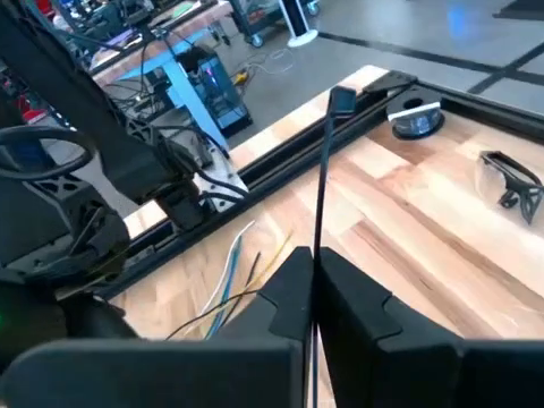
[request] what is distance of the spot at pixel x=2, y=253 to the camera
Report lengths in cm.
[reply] 24.0 cm.
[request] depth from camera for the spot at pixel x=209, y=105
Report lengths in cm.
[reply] 240.2 cm.
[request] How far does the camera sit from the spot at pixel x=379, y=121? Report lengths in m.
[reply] 0.517 m.
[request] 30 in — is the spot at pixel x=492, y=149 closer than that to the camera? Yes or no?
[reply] Yes.
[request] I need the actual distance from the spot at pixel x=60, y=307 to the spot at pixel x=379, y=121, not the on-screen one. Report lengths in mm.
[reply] 444 mm.
